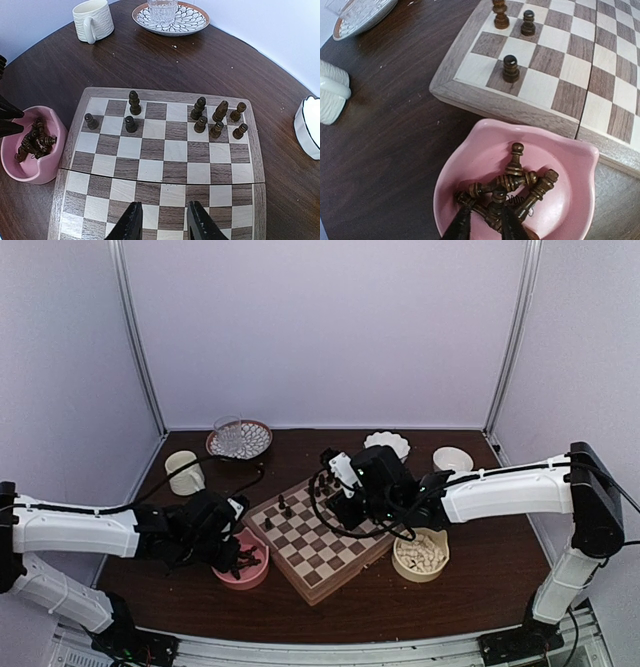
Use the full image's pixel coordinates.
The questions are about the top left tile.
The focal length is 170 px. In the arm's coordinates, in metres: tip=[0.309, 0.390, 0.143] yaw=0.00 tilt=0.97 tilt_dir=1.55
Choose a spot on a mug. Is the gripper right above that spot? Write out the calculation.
Mug: pixel (92, 20)
Spot straight below the gripper: (162, 211)
Offset right in the image ≈ -0.160 m
Offset up in the image ≈ 0.364 m
Image right, in the arm's axes = (cos(yaw), sin(yaw)) = (cos(0.00), sin(0.00)) = (1.000, 0.000)
Image up, in the arm's axes = (-sin(yaw), cos(yaw)) = (0.000, 1.000)
Move = offset right * image right + offset up * image up = -0.160 * (1.000, 0.000) + 0.364 * (0.000, 1.000) = (-0.160, 0.364) m
Goal = tip + move = (0.309, 0.390) + (-0.160, 0.364) = (0.149, 0.754) m
Distance to move = sqrt((-0.160)^2 + 0.364^2) = 0.398 m
Lined up (within 0.02 m)? 0.398 >= 0.02, so no
